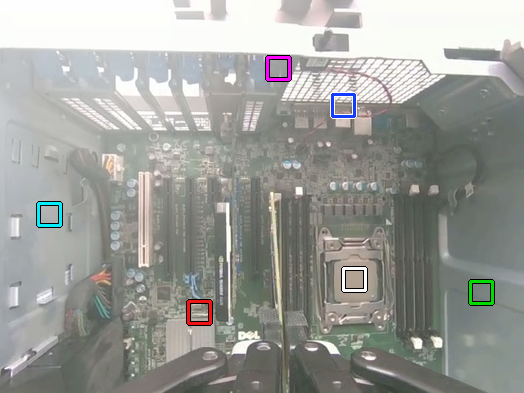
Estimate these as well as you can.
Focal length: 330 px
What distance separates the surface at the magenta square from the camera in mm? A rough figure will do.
205
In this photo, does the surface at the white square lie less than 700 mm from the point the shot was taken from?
Yes.
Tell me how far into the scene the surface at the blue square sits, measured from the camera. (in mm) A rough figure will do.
289
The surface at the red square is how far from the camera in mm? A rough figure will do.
305
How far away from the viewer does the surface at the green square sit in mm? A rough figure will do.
276
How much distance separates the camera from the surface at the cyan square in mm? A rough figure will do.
215
